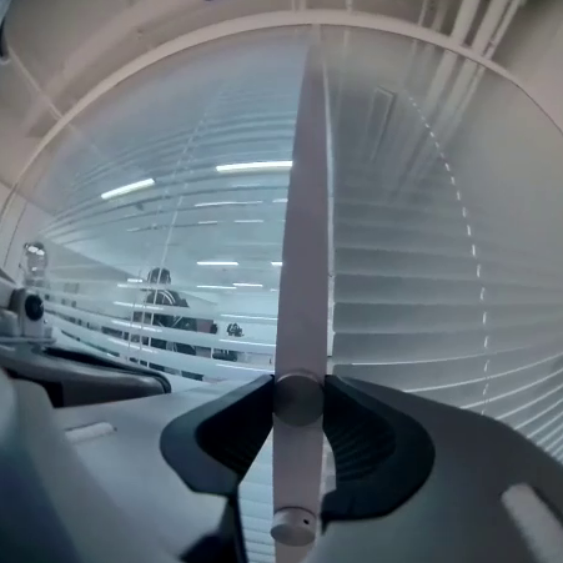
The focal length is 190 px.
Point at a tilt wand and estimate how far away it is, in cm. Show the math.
Location: (306, 216)
Endpoints: (277, 319), (327, 321)
Size in the image = √((327 − 277)² + (321 − 319)²) = 50 px
Real size ≈ 2.9 cm
Distance from the camera = focal length × real size / size in the image = 190 × 2.9 / 50 = 11.0 cm
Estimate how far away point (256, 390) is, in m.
0.080
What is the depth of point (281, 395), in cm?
9.6
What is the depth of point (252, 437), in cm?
7.7
